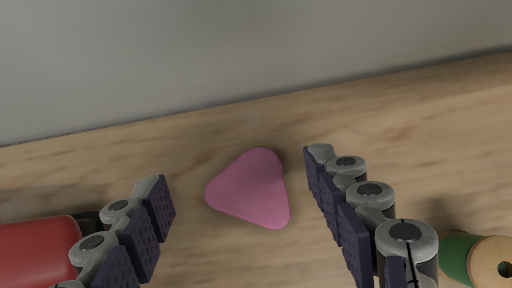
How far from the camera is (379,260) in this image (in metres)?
0.089

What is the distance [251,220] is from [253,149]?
4.0cm

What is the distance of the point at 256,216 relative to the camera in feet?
0.630

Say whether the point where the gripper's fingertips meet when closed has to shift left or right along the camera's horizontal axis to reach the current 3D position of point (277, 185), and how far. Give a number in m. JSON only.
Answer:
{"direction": "right", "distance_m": 0.020}

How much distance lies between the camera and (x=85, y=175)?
20.7cm

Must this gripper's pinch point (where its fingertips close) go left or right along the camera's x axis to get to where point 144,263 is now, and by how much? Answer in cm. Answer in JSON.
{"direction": "left", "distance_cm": 3.2}

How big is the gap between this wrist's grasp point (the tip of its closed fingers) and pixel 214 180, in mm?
52

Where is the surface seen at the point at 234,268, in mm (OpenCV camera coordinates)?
(-12, 70, 194)

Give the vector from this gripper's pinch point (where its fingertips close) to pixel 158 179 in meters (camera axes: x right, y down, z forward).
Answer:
(-0.036, -0.007, 0.007)

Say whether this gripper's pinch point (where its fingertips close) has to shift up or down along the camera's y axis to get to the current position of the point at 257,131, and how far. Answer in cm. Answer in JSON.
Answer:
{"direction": "up", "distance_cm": 3.1}

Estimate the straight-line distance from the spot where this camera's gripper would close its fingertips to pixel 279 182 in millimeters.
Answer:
51

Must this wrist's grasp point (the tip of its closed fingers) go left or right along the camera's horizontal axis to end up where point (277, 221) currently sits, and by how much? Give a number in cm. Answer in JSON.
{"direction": "right", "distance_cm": 2.0}

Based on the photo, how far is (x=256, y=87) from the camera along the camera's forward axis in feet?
0.647

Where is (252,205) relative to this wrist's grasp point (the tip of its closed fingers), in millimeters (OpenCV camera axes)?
(6, 11, 45)

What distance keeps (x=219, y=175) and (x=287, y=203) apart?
0.137ft

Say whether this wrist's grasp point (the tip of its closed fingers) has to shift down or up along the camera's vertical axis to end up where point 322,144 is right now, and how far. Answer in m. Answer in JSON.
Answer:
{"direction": "up", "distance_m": 0.023}

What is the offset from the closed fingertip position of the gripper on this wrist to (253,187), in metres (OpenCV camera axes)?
(0.006, 0.001, 0.047)

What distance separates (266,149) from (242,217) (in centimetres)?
4.1

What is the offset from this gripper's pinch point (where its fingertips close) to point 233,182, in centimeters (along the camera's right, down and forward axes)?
(-0.5, -0.1, 4.8)

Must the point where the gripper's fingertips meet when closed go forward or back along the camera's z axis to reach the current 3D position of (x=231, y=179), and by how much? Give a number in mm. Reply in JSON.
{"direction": "forward", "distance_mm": 49}
